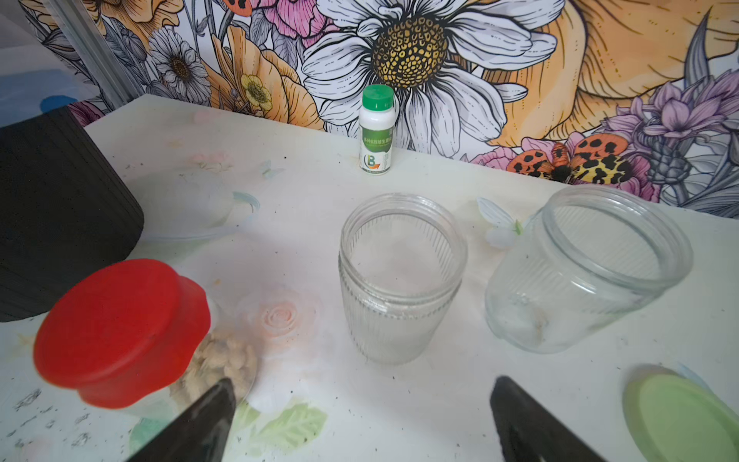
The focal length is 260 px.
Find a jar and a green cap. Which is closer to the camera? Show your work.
Jar: pixel (134, 340), depth: about 12.6 cm
Green cap: pixel (378, 95), depth: about 32.3 cm
Comparison: 12.6 < 32.3
Closer: jar
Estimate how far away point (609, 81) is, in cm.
29.5
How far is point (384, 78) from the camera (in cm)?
38.2
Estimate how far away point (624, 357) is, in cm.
24.4
